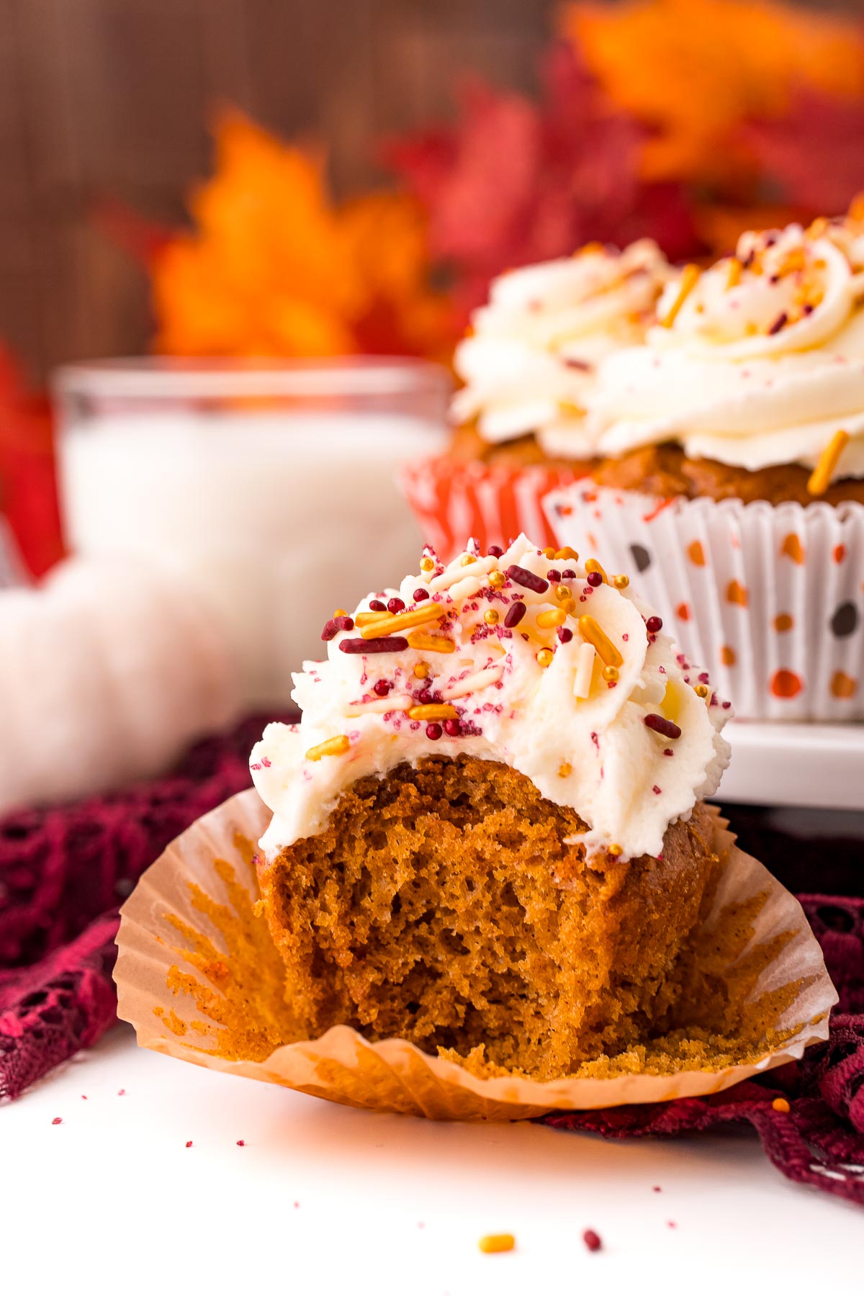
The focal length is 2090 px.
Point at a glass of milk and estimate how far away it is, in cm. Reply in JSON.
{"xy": [253, 486], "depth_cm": 47.7}
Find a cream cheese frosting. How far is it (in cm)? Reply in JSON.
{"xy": [502, 699], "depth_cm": 28.7}
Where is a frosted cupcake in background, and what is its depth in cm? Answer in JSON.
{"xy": [533, 390], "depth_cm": 40.6}
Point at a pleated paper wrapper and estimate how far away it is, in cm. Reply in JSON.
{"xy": [244, 1009], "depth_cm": 30.4}
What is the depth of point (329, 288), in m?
0.533
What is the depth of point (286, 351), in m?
0.543
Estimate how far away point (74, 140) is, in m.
0.645
